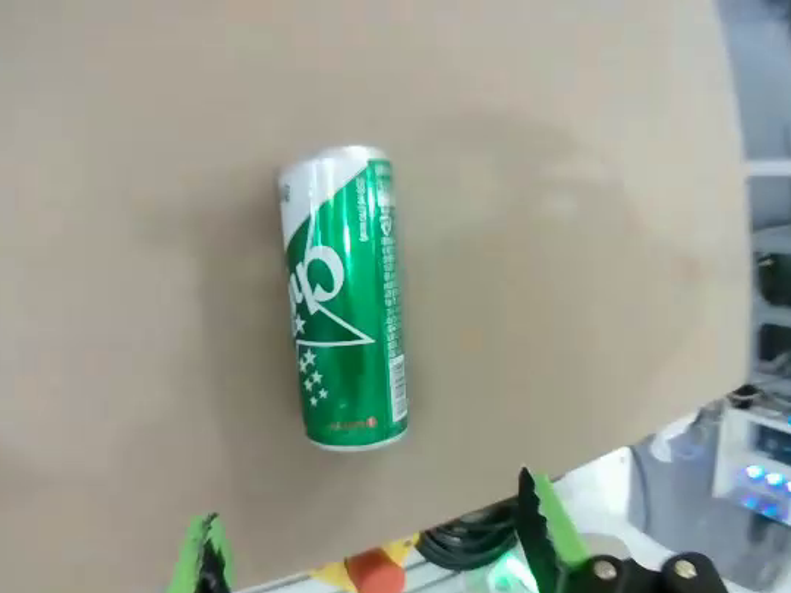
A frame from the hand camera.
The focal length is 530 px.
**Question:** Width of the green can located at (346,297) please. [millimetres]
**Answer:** about 49 millimetres

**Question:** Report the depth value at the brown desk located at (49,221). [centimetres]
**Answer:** about 21.5 centimetres

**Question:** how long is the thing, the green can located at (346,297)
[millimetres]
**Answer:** about 132 millimetres

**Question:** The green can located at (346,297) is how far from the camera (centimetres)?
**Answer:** about 22.3 centimetres

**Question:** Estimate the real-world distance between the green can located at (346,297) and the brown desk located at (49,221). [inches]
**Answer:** about 5.7 inches

